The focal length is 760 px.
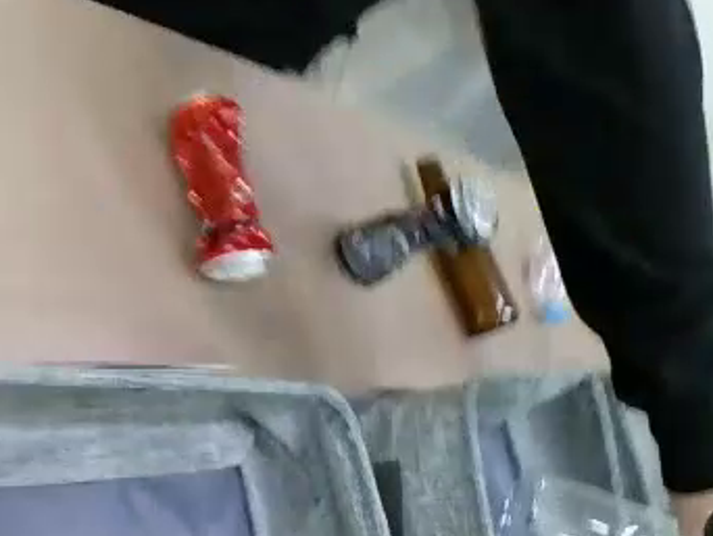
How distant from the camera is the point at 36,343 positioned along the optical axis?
0.38m

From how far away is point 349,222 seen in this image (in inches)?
26.15

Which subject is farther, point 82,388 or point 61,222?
point 61,222

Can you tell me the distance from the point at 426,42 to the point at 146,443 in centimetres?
201.5

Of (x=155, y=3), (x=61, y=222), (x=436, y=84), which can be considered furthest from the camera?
(x=436, y=84)

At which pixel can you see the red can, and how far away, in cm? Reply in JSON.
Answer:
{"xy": [217, 190], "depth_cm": 49.3}

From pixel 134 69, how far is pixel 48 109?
0.301ft

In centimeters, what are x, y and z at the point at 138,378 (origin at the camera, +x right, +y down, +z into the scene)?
(-9.9, 4.8, 33.0)

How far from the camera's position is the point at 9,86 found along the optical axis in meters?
0.43

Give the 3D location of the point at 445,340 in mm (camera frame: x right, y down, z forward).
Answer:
(83, 69, 711)

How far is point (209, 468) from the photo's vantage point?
1.421 feet

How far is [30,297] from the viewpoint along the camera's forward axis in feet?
1.29

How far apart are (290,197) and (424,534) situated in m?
0.29

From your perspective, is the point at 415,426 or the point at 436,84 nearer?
the point at 415,426

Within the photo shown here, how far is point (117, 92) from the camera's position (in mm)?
505

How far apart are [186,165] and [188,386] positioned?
203 millimetres

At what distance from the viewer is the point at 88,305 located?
1.378ft

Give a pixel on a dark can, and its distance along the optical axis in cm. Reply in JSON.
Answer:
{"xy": [413, 234], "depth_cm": 59.6}

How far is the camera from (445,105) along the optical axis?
7.947 feet
